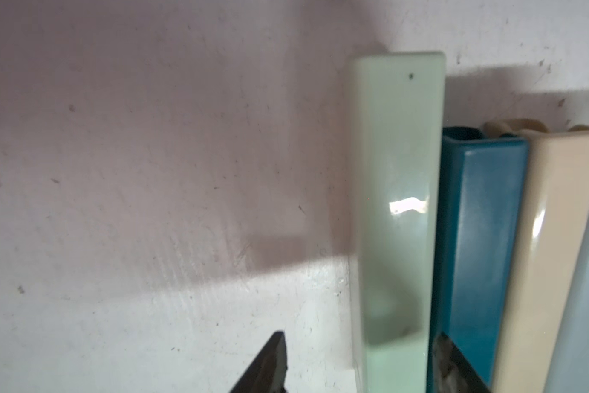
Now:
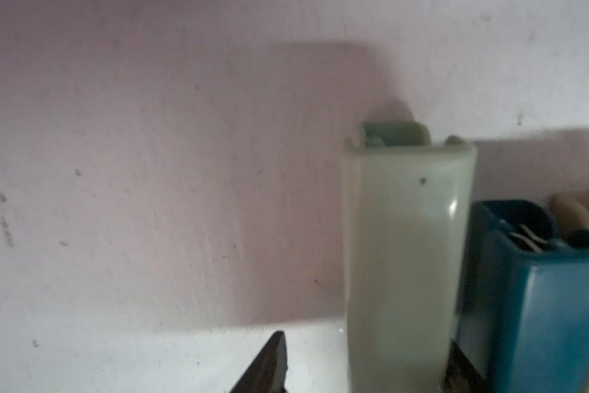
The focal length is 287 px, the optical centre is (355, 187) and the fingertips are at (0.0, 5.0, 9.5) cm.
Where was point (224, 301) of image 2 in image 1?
[217, 231]
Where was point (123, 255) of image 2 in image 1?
[116, 190]
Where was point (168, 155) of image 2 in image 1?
[162, 90]
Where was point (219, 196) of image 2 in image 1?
[210, 129]
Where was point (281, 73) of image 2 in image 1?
[265, 16]
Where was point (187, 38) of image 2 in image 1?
out of view
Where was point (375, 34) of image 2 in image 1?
out of view
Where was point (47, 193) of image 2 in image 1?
[39, 129]
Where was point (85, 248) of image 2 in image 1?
[77, 185]
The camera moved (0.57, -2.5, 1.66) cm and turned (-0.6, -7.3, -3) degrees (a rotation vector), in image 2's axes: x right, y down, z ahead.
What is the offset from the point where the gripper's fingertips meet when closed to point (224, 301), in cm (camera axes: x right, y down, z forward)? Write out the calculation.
In image 1: (217, 231)
Lens distortion: small
Corrected for the turn = (217, 231) rotated by (0.6, 7.3, 3) degrees = (258, 220)
Shift in y = 220 − 301 = -81 px
Pixels from centre = 220 − 187 = 33 px
Depth = (focal length × move down − pixels from centre × move ahead) ÷ shift = (287 × (-2.5) − 33 × 1.66) ÷ (-81) = (-717.5 − 54.78) ÷ (-81) = -772.28 ÷ (-81) = 9.5 cm
Right of the camera ≈ -4.4 cm
Down from the camera ≈ 3.5 cm
Offset = (right, down, depth) − fingertips = (-4.4, 3.5, 9.5) − (0.0, 5.0, 9.5) = (-4.4, -1.5, 0.0) cm
Between the fingers? maybe
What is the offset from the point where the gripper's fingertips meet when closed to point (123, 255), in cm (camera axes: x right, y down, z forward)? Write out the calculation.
In image 1: (116, 190)
Lens distortion: small
Corrected for the turn = (116, 190) rotated by (0.6, 7.3, 3) degrees = (172, 176)
Shift in y = 176 − 255 = -79 px
Pixels from centre = 176 − 187 = -11 px
Depth = (focal length × move down − pixels from centre × move ahead) ÷ shift = (287 × (-2.5) − (-11) × 1.66) ÷ (-79) = (-717.5 − (-18.26)) ÷ (-79) = -699.24 ÷ (-79) = 8.9 cm
Right of the camera = (x − centre x) × depth ÷ focal length = (123 − 355) × 8.9 ÷ 287 = -7.2 cm
Down from the camera = (y − centre y) × depth ÷ focal length = (255 − 187) × 8.9 ÷ 287 = 2.1 cm
Offset = (right, down, depth) − fingertips = (-7.2, 2.1, 8.9) − (0.0, 5.0, 9.5) = (-7.2, -2.9, -0.6) cm
Between the fingers? no
